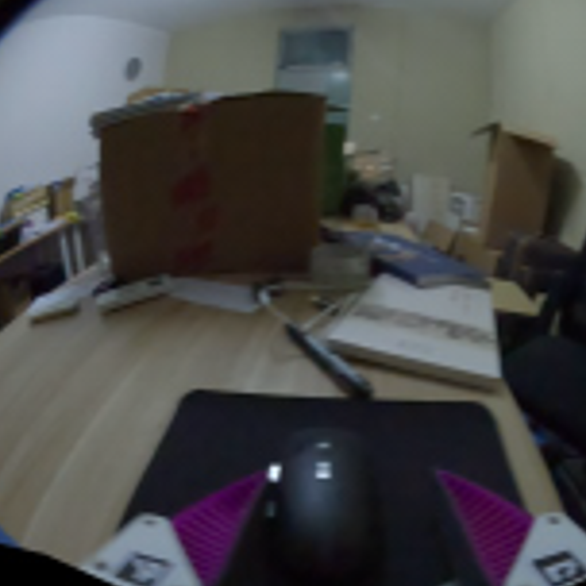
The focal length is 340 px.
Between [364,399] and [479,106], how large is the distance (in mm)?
3834

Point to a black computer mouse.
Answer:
[321,514]

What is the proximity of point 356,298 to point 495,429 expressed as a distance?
271 mm

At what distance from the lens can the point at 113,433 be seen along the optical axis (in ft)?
0.77

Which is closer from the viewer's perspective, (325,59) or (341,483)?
(341,483)

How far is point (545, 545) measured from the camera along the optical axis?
2.17 inches

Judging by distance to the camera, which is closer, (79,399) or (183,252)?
(79,399)

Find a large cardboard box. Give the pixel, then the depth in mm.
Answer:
(213, 179), 520 mm

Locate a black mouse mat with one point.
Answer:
(337, 429)

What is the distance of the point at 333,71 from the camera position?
10.213 feet

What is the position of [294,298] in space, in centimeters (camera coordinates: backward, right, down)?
(-47.5, 0.2, 0.7)

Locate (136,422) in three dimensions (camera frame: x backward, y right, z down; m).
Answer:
(-0.248, -0.136, 0.102)

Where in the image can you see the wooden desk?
[86, 399]

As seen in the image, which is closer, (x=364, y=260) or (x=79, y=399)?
(x=79, y=399)

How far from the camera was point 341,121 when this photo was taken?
10.831ft

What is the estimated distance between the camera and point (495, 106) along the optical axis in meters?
2.60

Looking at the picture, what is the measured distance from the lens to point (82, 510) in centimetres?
15.9

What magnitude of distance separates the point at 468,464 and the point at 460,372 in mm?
106

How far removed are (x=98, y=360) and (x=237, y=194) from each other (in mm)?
327

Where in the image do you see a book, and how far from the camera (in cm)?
(414,329), 34.4 cm

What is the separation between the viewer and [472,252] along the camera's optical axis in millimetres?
2001

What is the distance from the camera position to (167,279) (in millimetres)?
524
